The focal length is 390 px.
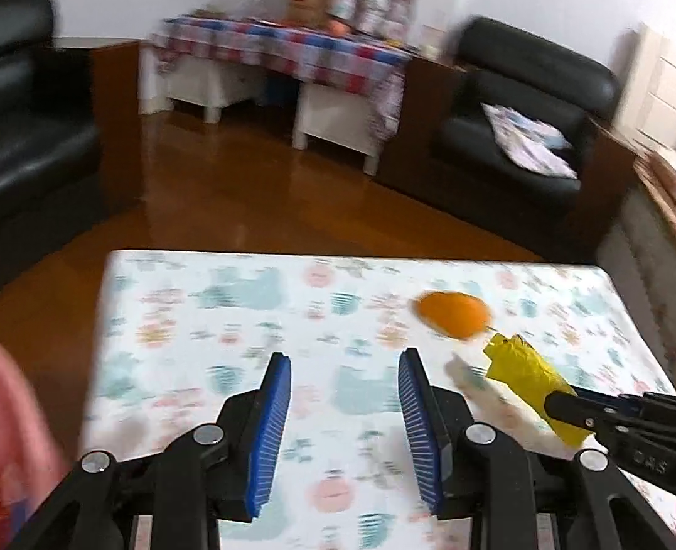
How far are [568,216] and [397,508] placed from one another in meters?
1.302

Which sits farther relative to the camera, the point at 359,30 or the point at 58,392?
the point at 359,30

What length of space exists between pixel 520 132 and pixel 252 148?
110.8 cm

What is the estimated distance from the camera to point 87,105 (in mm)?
808

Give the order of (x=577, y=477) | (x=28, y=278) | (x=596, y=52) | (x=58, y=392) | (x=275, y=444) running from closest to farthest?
(x=577, y=477), (x=275, y=444), (x=58, y=392), (x=28, y=278), (x=596, y=52)

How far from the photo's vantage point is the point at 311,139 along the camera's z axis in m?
1.704

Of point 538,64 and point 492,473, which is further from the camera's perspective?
point 538,64

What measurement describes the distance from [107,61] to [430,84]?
1023 millimetres

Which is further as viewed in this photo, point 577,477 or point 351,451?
point 351,451

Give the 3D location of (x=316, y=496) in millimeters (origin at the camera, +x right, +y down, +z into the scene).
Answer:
(-12, 121, 187)

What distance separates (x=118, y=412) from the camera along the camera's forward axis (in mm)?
190

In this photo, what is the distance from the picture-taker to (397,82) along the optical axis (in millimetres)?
1244

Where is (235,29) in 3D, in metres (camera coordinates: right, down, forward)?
(-0.453, -1.065, 1.399)

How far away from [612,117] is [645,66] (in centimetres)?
32.5

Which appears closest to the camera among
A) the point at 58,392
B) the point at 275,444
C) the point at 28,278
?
the point at 275,444

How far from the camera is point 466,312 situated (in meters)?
0.285

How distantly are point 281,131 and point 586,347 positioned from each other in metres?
1.762

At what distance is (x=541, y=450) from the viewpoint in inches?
8.85

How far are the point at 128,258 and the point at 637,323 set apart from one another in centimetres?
108.6

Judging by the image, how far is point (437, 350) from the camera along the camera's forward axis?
28.2cm

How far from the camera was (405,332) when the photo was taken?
0.949ft

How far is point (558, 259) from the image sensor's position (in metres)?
1.281

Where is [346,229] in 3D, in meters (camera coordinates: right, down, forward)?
(0.027, -0.149, 1.256)
